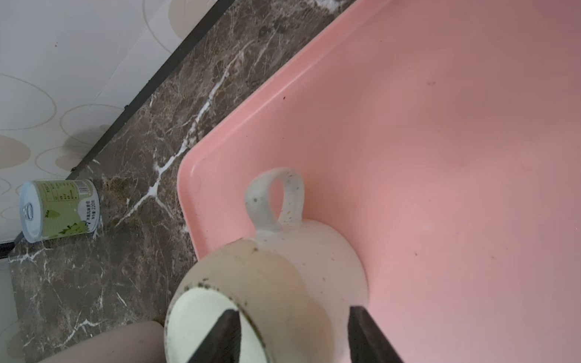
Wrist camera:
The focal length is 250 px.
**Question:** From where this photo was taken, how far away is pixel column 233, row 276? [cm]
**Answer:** About 10.9cm.

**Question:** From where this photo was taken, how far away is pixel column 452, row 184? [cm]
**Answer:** About 13.9cm.

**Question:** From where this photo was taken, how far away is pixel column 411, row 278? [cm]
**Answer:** About 15.2cm.

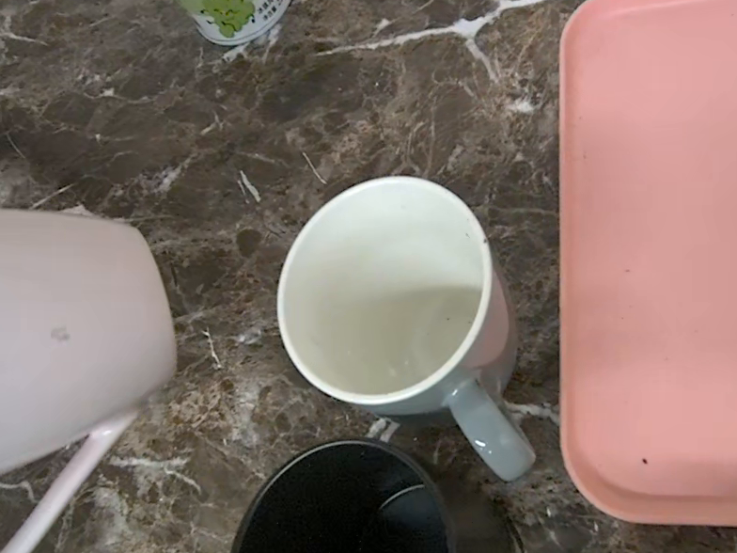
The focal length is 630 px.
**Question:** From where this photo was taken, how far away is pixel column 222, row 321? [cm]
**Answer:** About 38.1cm.

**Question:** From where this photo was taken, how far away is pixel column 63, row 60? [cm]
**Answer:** About 52.1cm.

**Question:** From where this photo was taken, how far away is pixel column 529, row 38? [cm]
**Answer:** About 36.8cm.

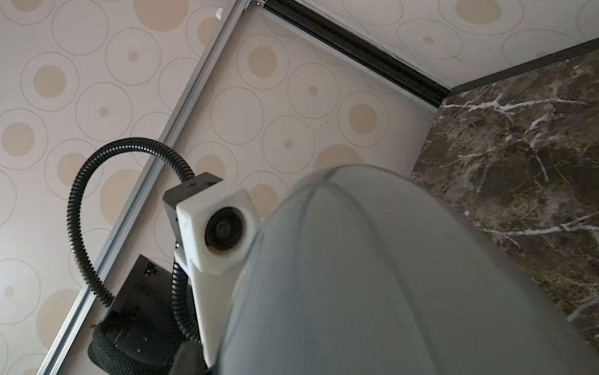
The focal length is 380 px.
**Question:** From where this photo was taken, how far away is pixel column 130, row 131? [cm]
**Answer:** About 64.6cm.

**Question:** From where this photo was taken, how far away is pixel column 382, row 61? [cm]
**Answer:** About 75.9cm.

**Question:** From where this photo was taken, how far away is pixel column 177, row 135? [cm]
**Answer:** About 66.5cm.

